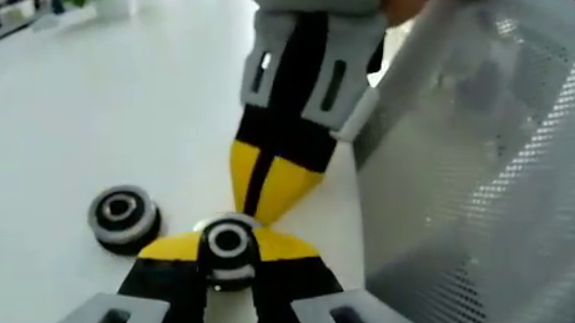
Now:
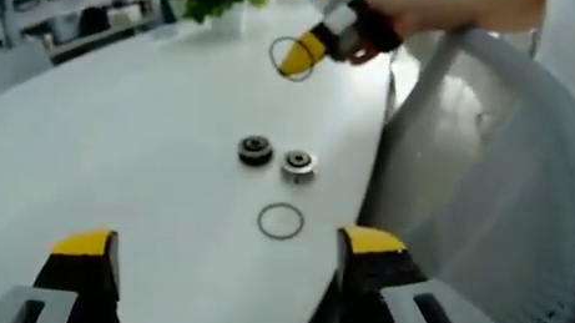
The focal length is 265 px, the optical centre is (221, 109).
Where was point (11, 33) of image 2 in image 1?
out of view
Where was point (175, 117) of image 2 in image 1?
[17, 145]
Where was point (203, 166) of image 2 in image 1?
[43, 251]
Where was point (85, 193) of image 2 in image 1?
out of view
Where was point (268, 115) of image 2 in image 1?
[155, 128]
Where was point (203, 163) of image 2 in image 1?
[43, 245]
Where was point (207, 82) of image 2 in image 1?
[73, 81]
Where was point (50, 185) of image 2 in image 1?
out of view
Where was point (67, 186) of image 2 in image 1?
out of view
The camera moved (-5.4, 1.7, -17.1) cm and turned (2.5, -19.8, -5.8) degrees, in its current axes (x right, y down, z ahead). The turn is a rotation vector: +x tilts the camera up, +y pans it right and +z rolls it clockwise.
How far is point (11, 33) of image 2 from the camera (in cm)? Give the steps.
Match in image 1: out of view, so can't triangulate
Depth by eye ≈ 179.9 cm
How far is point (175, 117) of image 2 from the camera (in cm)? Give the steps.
Match in image 1: (17, 145)
Lens distortion: too large to triangulate
Depth by eye ≈ 44.9 cm
